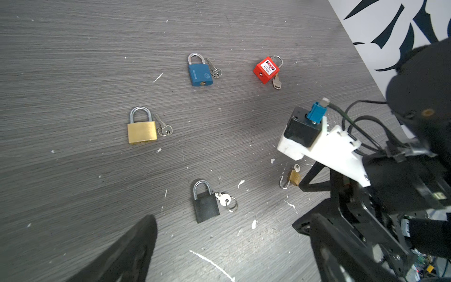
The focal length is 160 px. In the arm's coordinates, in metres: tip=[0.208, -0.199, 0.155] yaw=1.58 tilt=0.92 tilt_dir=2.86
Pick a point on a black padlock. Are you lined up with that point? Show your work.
Black padlock: at (205, 207)
Going straight down, the gripper lands at: (194, 215)
Offset right in the image ~ 0.013 m
Offset up in the image ~ 0.009 m
Image right, in the arm's axes = (cos(yaw), sin(yaw)) = (cos(1.58), sin(1.58)) = (-0.009, 1.000)
Image up, in the arm's axes = (-sin(yaw), cos(yaw)) = (-1.000, -0.009)
Move = offset right * image right + offset up * image up = 0.013 * (-0.009, 1.000) + 0.009 * (-1.000, -0.009) = (-0.009, 0.013) m
New position = tip + move = (0.208, -0.199) + (-0.009, 0.013) = (0.199, -0.186) m
Length of the move = sqrt((-0.009)**2 + 0.013**2) = 0.016 m
Lined up (within 0.02 m)? 0.016 < 0.02, so yes
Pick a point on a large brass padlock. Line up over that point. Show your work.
Large brass padlock: at (142, 129)
Going straight down, the gripper lands at: (194, 215)
Offset right in the image ~ -0.082 m
Offset up in the image ~ 0.105 m
Image right, in the arm's axes = (cos(yaw), sin(yaw)) = (cos(1.58), sin(1.58)) = (-0.009, 1.000)
Image up, in the arm's axes = (-sin(yaw), cos(yaw)) = (-1.000, -0.009)
Move = offset right * image right + offset up * image up = -0.082 * (-0.009, 1.000) + 0.105 * (-1.000, -0.009) = (-0.104, -0.083) m
New position = tip + move = (0.208, -0.199) + (-0.104, -0.083) = (0.104, -0.282) m
Length of the move = sqrt((-0.104)**2 + (-0.083)**2) = 0.133 m
Lined up already (within 0.02 m)? 0.133 >= 0.02, so no
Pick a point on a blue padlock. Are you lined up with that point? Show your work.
Blue padlock: at (200, 73)
Going straight down, the gripper lands at: (194, 215)
Offset right in the image ~ -0.010 m (measured in the arm's xy plane; from this camera angle, the point appears right of the landing spot)
Offset up in the image ~ 0.214 m
Image right, in the arm's axes = (cos(yaw), sin(yaw)) = (cos(1.58), sin(1.58)) = (-0.009, 1.000)
Image up, in the arm's axes = (-sin(yaw), cos(yaw)) = (-1.000, -0.009)
Move = offset right * image right + offset up * image up = -0.010 * (-0.009, 1.000) + 0.214 * (-1.000, -0.009) = (-0.214, -0.012) m
New position = tip + move = (0.208, -0.199) + (-0.214, -0.012) = (-0.006, -0.211) m
Length of the move = sqrt((-0.214)**2 + (-0.012)**2) = 0.214 m
Lined up (within 0.02 m)? 0.214 >= 0.02, so no
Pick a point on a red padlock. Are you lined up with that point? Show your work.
Red padlock: at (266, 69)
Going straight down, the gripper lands at: (194, 215)
Offset right in the image ~ 0.125 m
Offset up in the image ~ 0.260 m
Image right, in the arm's axes = (cos(yaw), sin(yaw)) = (cos(1.58), sin(1.58)) = (-0.009, 1.000)
Image up, in the arm's axes = (-sin(yaw), cos(yaw)) = (-1.000, -0.009)
Move = offset right * image right + offset up * image up = 0.125 * (-0.009, 1.000) + 0.260 * (-1.000, -0.009) = (-0.261, 0.123) m
New position = tip + move = (0.208, -0.199) + (-0.261, 0.123) = (-0.053, -0.076) m
Length of the move = sqrt((-0.261)**2 + 0.123**2) = 0.289 m
Lined up (within 0.02 m)? 0.289 >= 0.02, so no
